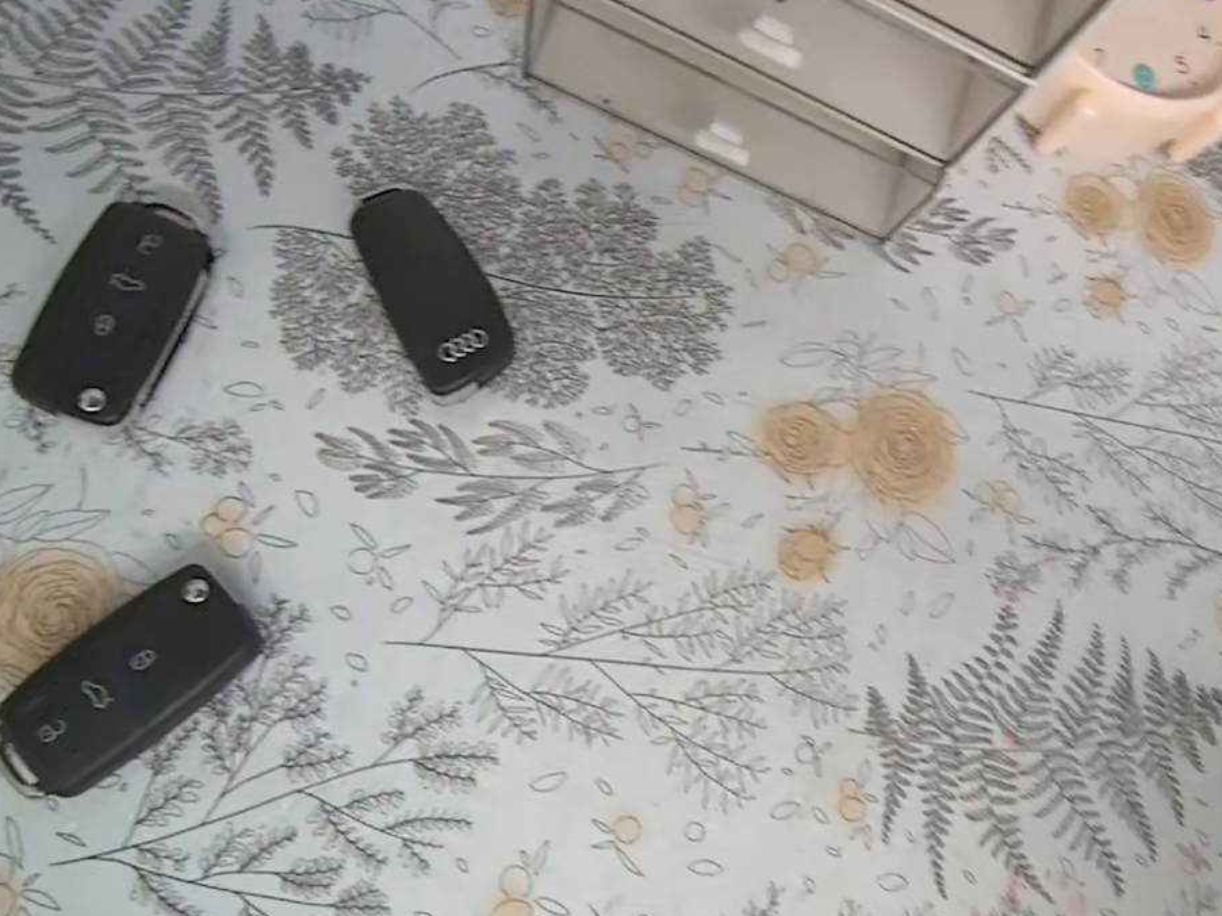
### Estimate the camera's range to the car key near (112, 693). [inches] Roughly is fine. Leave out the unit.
10

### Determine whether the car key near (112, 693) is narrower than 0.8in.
No.

